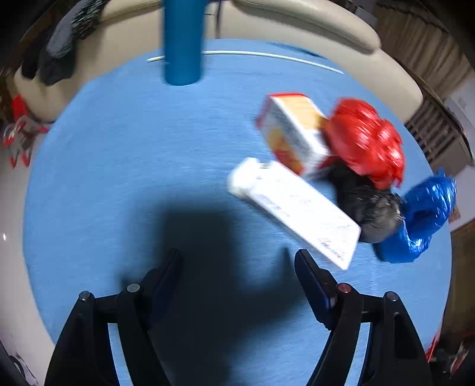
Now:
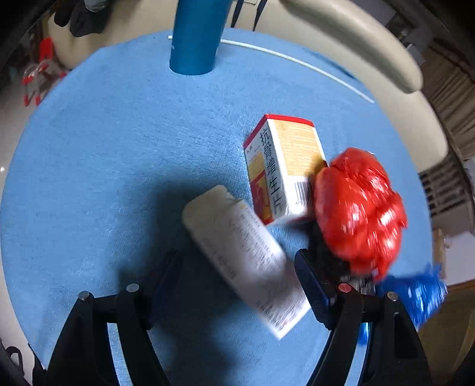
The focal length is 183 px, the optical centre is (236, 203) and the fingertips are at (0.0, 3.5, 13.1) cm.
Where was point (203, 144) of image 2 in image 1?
[219, 132]
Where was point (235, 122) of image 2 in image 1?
[240, 111]
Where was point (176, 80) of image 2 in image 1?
[174, 91]
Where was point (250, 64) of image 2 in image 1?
[229, 65]
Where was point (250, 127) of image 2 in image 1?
[253, 113]
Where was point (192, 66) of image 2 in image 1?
[186, 76]
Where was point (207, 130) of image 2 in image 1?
[218, 121]
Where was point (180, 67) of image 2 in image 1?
[177, 79]
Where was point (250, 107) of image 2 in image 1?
[247, 98]
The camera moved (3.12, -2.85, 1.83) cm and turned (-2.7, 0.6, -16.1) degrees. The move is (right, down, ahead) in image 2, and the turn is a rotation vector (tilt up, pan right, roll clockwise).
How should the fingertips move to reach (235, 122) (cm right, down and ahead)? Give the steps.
Match in image 1: (240, 111)
Lens distortion: too large to triangulate
Estimated depth: about 16.1 cm
Right of the camera: about -0.1 cm
Down from the camera: about -7.6 cm
Offset = (right, down, depth) - fingertips = (-0.1, -7.6, 16.1) - (0.0, 3.5, 13.1) = (-0.1, -11.1, 3.0) cm
Between the fingers? no
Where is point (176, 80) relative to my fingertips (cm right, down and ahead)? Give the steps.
Match in image 1: (174, 91)
Lens distortion: too large to triangulate
Estimated depth: about 16.4 cm
Right of the camera: about -6.8 cm
Down from the camera: about -13.9 cm
Offset = (right, down, depth) - fingertips = (-6.8, -13.9, 16.4) - (0.0, 3.5, 13.1) = (-6.8, -17.4, 3.3) cm
Between the fingers? no
